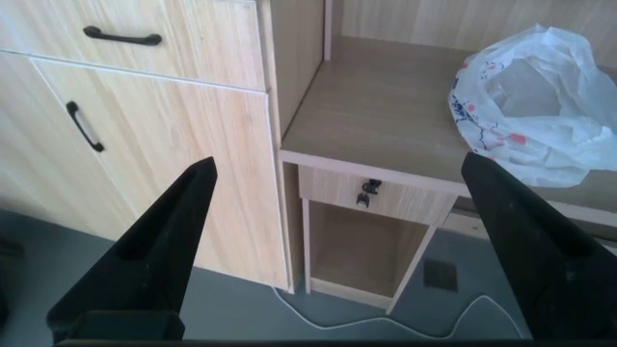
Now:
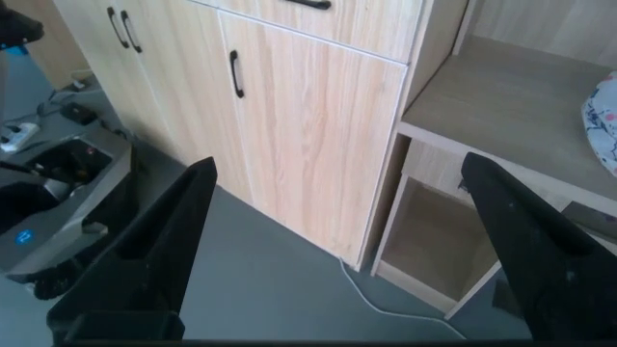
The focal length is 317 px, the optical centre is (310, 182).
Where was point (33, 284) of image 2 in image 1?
out of view
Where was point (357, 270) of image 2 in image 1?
[291, 292]
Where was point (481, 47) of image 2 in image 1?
[351, 48]
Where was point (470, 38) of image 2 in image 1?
[340, 38]
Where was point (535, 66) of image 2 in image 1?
[404, 59]
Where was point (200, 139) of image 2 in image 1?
[73, 198]
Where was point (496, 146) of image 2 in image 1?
[380, 156]
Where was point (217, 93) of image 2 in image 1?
[72, 149]
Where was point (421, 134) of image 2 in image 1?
[305, 159]
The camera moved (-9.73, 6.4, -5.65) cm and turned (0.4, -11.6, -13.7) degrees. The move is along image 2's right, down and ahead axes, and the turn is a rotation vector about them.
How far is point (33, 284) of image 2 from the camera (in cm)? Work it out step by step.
In image 1: out of view, so can't triangulate
Estimated depth ≈ 106.5 cm
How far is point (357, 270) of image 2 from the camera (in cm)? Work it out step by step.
In image 1: (291, 292)
Lens distortion: small
Without the rotation = (291, 292) rotated by (-0.4, 11.6, 13.7) degrees = (329, 294)
Shift in x = 329 - 357 = -28 px
Pixels from centre = 329 - 310 = 19 px
Depth = (focal length * move right - pixels from centre * move ahead) / shift = (317 * (-9.73) - 19 * (-5.65)) / (-28) = (-3084.41 - (-107.35)) / (-28) = -2977.06 / (-28) = 106.3 cm
